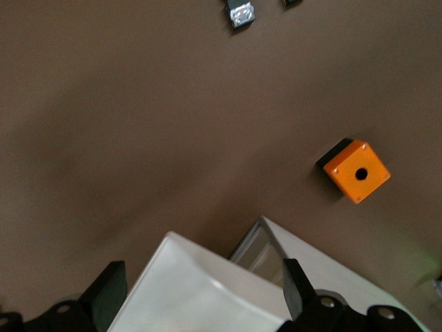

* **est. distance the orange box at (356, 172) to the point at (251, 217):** 7.9 inches
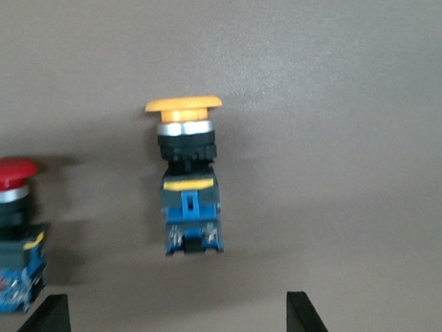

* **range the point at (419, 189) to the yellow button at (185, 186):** 5.6 inches
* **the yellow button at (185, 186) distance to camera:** 7.1 inches
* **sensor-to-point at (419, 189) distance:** 8.9 inches
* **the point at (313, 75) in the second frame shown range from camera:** 8.3 inches
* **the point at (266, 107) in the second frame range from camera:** 8.4 inches
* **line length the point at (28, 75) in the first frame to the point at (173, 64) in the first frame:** 9.0 inches
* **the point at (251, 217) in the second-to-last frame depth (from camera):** 19.9 inches
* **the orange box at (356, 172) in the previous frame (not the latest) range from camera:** 17.3 inches
